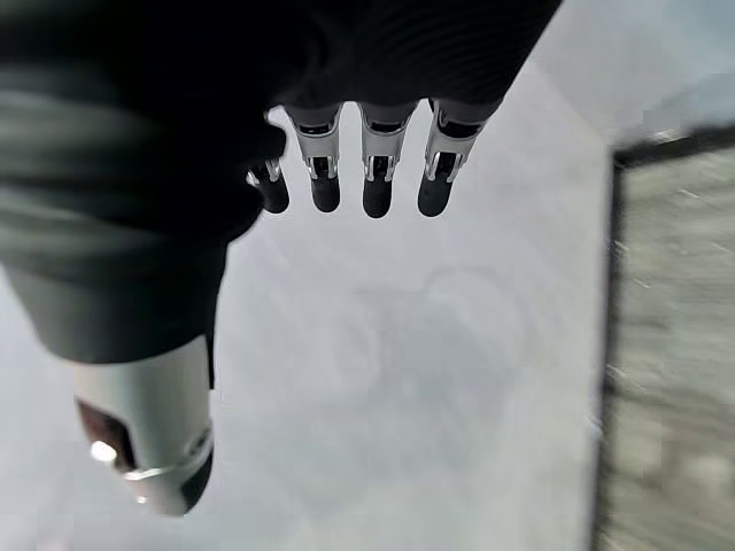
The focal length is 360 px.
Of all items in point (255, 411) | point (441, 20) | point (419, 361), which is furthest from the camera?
point (419, 361)

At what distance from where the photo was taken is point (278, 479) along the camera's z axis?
0.944 ft

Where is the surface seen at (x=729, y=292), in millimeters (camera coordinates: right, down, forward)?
(540, -1, 510)

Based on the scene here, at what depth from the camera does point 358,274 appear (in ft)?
1.087

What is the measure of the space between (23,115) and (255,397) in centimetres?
26.0

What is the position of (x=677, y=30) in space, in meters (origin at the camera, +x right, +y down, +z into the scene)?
(0.347, -0.279, 0.375)

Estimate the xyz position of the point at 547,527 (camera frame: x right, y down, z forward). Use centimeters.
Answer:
(25.6, 30.5, 47.2)

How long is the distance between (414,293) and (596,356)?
36.7 centimetres

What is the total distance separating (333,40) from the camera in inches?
2.42

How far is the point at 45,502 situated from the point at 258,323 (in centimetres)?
16.4

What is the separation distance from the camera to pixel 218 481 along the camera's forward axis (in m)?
0.264

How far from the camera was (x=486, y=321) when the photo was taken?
0.422 m

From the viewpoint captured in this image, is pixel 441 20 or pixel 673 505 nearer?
pixel 441 20

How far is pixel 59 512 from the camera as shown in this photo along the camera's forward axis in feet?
0.709

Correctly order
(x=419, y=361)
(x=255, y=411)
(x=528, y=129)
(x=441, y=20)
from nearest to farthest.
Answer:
(x=441, y=20), (x=255, y=411), (x=419, y=361), (x=528, y=129)

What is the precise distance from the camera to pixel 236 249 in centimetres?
27.3

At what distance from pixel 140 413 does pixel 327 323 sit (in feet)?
0.813

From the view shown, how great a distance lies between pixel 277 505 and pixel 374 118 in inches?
11.32

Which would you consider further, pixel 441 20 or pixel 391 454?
pixel 391 454

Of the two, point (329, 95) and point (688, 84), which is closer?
point (329, 95)

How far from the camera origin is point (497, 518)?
0.423m

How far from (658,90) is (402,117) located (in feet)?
1.736

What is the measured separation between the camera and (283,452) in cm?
29.0
